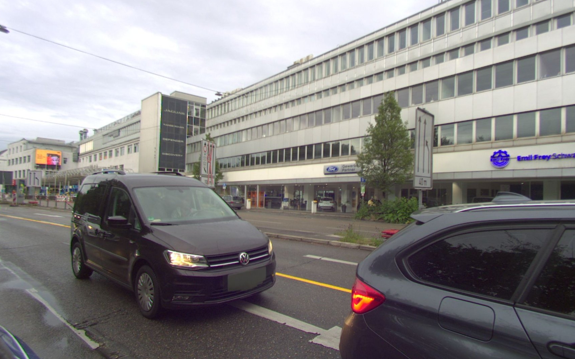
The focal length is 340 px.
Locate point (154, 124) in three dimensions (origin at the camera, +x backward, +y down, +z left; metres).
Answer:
(-59.63, -9.40, 23.54)

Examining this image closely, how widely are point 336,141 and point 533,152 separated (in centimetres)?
1665

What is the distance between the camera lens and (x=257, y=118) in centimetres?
4461

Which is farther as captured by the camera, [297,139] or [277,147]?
[277,147]

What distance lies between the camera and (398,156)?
82.3 ft

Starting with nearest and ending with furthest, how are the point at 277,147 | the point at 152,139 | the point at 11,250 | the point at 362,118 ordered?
the point at 11,250 → the point at 362,118 → the point at 277,147 → the point at 152,139

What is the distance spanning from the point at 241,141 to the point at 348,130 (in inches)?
783

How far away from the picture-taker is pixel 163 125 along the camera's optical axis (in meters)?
59.7

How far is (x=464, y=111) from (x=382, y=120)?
5.62 metres

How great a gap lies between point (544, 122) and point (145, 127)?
196 ft

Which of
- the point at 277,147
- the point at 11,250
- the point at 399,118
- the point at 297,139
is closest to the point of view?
the point at 11,250

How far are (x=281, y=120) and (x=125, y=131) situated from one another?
45.5 m

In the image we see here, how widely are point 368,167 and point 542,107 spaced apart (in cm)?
1137

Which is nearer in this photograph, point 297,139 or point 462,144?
point 462,144

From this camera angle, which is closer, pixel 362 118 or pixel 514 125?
pixel 514 125

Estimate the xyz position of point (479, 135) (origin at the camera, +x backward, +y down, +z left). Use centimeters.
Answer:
(-2789, -356, -1598)

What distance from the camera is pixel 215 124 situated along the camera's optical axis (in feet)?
204

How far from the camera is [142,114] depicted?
63.9 m

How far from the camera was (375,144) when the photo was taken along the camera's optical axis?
24.7m

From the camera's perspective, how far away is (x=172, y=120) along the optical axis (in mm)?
60803

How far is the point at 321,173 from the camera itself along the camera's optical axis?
3471 centimetres

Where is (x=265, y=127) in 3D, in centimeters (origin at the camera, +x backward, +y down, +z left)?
(-4476, -676, 292)

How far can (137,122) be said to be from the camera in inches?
2606
